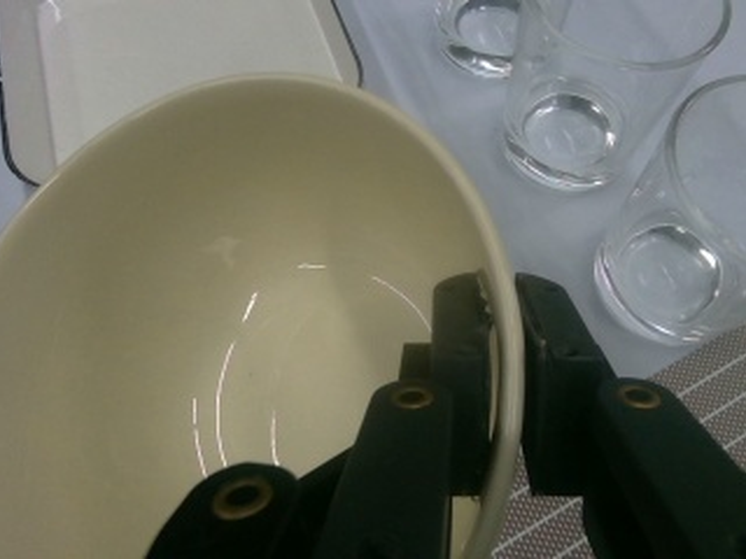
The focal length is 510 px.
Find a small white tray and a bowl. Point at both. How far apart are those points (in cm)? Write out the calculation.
Small white tray: pixel (96, 54), depth: about 25.0 cm
Bowl: pixel (192, 310), depth: about 16.9 cm
Gap across the image: about 15.2 cm
Depth gap = 25.0 - 16.9 = 8.1 cm
Total distance = sqrt(gap across the image^2 + depth gap^2) = sqrt(15.2^2 + 8.1^2) = 17.2 cm
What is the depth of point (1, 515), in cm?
9.9
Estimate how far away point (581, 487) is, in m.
0.079
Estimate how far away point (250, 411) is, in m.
0.171
